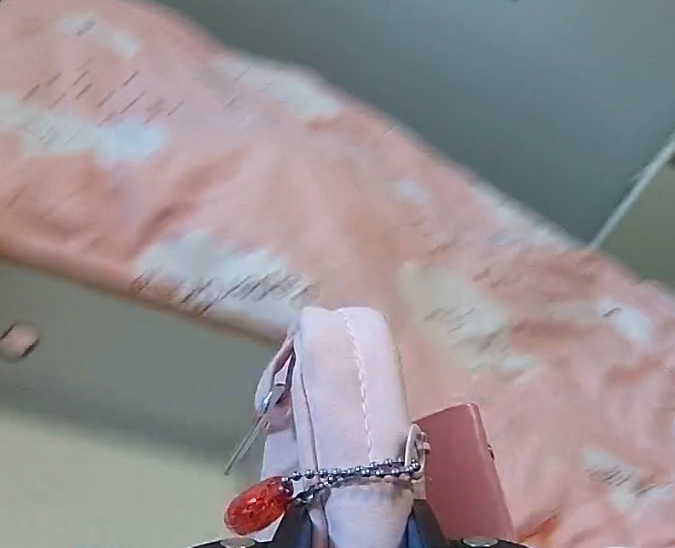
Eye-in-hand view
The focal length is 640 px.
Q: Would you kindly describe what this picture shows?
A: A gripper holds a pale pink pouch with a ball chain and a red charm, with a darker pink object beside it and blurry pink and white patterned fabric behind.
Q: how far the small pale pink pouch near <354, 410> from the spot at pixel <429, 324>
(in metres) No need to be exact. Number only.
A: 0.6
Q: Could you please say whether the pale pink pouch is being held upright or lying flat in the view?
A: The pouch appears upright in the view, held between the gripper's jaws.
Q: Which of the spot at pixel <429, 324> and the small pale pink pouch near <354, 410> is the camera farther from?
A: spot at pixel <429, 324>
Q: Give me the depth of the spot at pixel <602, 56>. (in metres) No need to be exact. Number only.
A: 1.9
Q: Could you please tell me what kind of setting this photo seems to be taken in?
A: Indoors, near patterned pink fabric
